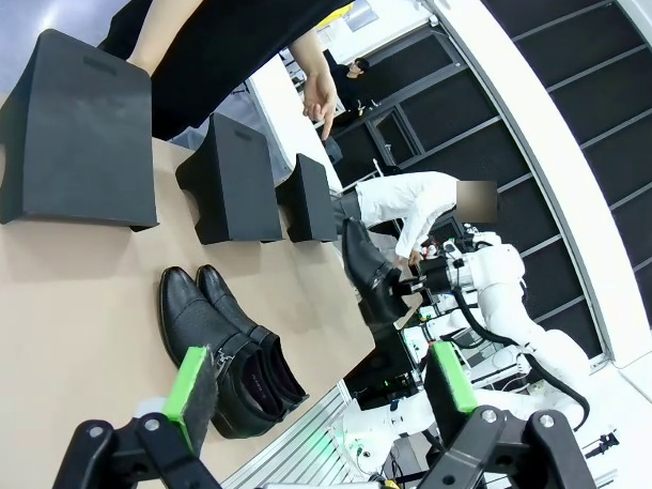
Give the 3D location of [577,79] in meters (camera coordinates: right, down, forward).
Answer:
(3.109, -2.034, 3.767)

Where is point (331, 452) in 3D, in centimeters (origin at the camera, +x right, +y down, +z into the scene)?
(1.7, 58.0, 97.9)

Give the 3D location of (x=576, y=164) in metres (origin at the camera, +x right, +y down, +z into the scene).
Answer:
(2.971, -0.953, 3.862)

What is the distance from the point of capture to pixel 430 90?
189.21 inches

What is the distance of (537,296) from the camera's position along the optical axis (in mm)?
4337

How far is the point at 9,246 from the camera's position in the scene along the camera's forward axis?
1.084 feet

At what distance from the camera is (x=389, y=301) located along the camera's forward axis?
90.6 cm

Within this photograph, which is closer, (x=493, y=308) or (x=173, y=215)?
(x=173, y=215)

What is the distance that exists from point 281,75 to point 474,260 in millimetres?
1394

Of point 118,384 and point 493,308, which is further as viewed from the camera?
point 493,308

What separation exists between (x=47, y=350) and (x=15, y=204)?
160mm

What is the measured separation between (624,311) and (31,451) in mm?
5105

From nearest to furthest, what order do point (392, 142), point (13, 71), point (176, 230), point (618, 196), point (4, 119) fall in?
point (4, 119), point (176, 230), point (13, 71), point (618, 196), point (392, 142)

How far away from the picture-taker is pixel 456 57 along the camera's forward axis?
4579mm

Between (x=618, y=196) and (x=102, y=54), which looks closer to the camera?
(x=102, y=54)

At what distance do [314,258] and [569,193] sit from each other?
4.061 m

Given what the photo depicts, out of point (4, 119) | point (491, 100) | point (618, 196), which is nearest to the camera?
point (4, 119)

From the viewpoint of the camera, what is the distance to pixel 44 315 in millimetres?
344

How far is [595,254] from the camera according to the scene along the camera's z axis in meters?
3.769

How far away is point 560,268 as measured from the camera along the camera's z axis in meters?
4.187

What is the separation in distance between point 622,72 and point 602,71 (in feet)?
0.992

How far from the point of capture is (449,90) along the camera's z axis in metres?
4.702

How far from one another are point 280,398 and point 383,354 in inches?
68.52
